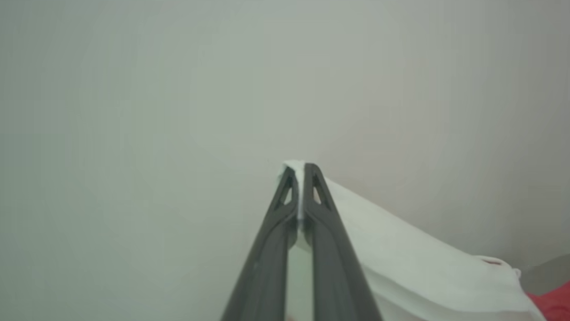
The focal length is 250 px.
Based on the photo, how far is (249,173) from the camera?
1.259ft

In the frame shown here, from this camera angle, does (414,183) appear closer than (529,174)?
Yes

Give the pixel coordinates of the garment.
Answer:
(420, 268)

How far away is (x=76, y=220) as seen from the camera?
0.34 meters

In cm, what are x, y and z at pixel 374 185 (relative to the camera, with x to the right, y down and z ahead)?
(16.2, 4.4, 44.3)

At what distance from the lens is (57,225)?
13.24 inches

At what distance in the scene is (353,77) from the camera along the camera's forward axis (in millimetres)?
383

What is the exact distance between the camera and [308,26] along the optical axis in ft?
1.20

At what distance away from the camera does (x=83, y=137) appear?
32.3 centimetres

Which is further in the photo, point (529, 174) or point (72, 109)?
point (529, 174)

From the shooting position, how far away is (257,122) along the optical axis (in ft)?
1.21

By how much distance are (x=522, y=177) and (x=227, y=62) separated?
27.36 inches

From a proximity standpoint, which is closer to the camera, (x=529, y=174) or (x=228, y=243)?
(x=228, y=243)

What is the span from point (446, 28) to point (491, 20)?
115mm

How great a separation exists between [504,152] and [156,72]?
0.69m

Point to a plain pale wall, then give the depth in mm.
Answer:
[172,71], 352 mm

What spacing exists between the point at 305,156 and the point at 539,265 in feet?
2.66

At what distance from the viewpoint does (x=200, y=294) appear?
1.351 ft

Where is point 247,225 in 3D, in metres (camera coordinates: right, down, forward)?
(-0.060, 0.106, 0.405)
